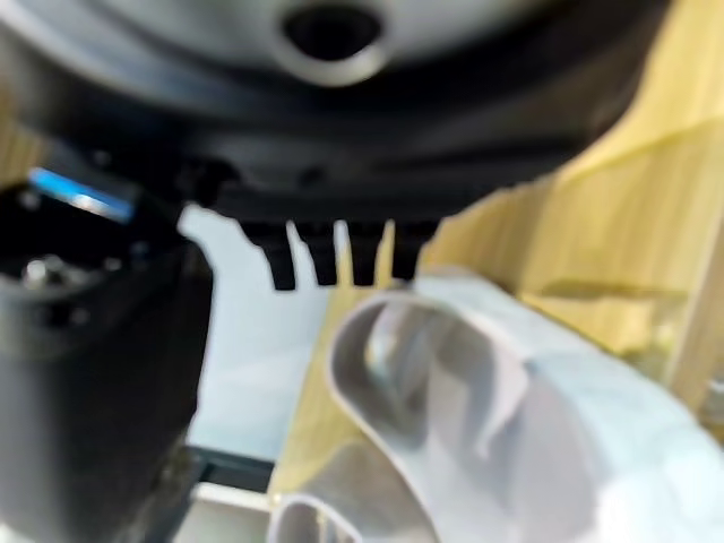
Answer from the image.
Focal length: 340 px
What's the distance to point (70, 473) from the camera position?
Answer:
2.6 inches
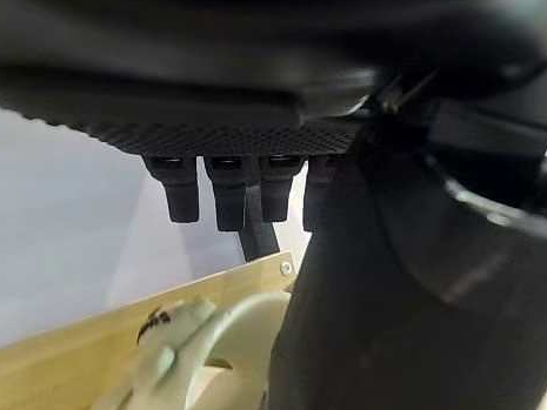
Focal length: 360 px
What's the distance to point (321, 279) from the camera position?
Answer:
2.8 inches
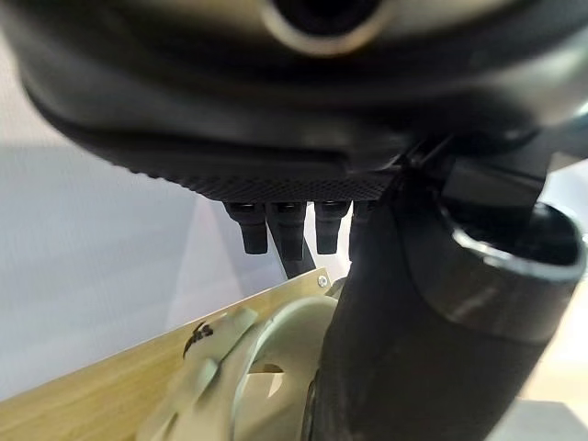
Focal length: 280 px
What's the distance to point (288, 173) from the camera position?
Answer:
2.7 inches
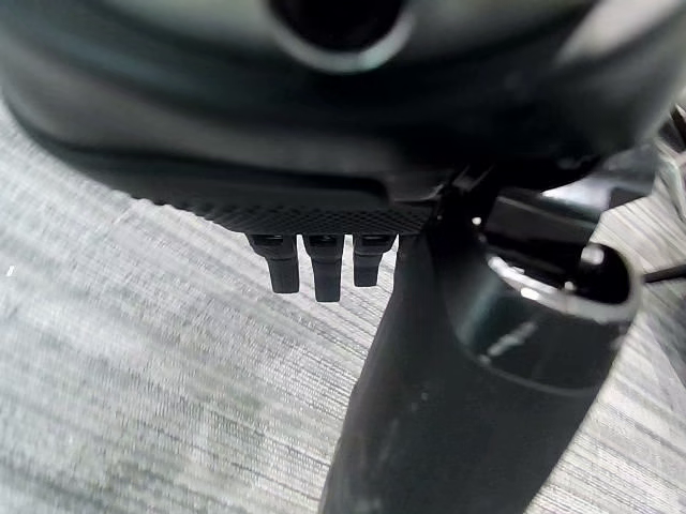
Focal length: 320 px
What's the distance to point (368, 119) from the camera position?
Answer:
2.0 inches
